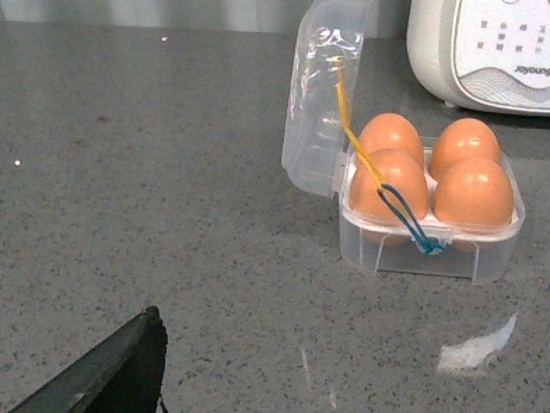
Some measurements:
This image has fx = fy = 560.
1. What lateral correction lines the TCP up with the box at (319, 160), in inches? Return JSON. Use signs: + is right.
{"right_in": -0.8}
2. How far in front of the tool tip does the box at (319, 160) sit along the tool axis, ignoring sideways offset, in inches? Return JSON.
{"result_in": 7.4}
